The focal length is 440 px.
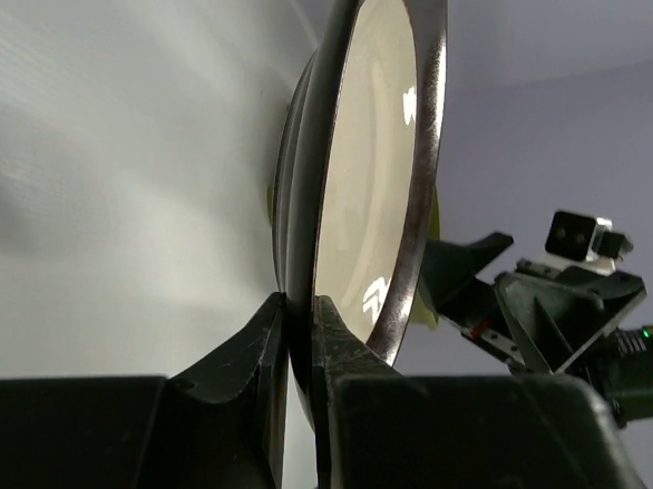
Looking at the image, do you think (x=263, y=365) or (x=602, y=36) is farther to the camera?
(x=602, y=36)

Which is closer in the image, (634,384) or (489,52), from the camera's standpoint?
(634,384)

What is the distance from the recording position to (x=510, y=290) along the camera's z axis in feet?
0.861

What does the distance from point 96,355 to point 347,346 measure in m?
0.239

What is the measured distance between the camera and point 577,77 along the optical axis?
2.786 ft

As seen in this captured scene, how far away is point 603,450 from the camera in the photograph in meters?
0.031

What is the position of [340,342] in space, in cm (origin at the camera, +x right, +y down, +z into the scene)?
(0.3, 2.2, 9.7)

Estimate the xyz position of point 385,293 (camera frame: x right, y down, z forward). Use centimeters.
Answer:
(3.3, 2.8, 24.9)

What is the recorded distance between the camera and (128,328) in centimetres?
30.0

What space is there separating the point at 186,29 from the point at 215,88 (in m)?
0.057

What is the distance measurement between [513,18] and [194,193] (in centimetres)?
61.5

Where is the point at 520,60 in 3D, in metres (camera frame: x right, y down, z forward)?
(0.355, -0.335, 0.803)

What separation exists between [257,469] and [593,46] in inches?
36.56

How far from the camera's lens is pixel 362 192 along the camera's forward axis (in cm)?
21.7

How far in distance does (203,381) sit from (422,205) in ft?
0.700

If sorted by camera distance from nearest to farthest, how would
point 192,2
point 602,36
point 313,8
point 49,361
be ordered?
point 49,361
point 192,2
point 313,8
point 602,36

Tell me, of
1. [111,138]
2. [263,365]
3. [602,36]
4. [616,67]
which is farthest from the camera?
[616,67]

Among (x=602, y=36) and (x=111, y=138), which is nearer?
(x=111, y=138)

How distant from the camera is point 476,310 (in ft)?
1.197

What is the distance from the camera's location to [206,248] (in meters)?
0.395

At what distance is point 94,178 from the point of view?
279mm

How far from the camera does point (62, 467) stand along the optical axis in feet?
0.096

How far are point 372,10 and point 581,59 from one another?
798 millimetres
